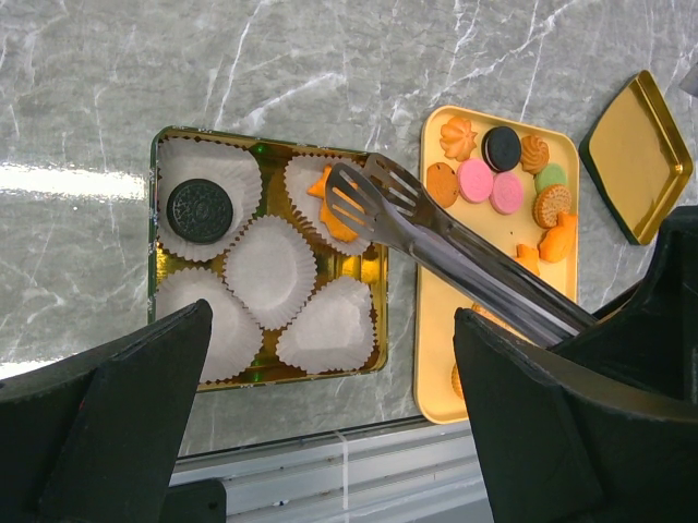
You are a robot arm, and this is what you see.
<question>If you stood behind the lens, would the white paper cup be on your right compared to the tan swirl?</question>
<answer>no</answer>
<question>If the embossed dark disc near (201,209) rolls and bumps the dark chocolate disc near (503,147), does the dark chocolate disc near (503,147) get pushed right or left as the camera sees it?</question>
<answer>right</answer>
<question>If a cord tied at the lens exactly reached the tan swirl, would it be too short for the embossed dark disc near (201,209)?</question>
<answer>no</answer>
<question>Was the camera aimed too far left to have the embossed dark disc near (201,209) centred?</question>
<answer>no</answer>
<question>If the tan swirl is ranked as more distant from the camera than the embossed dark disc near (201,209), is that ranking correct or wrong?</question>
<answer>correct</answer>
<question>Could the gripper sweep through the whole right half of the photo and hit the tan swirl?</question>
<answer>yes</answer>
